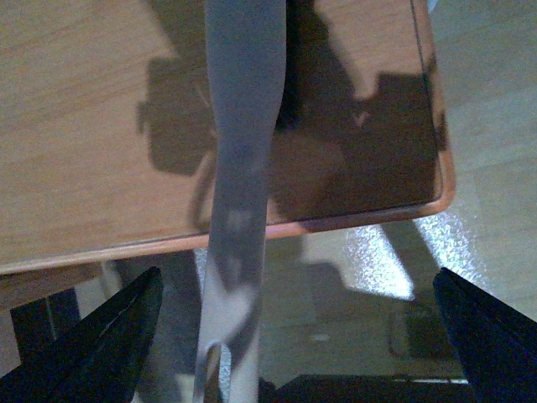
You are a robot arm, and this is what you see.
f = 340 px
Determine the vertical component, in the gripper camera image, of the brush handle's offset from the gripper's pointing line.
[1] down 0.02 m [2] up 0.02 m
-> 1
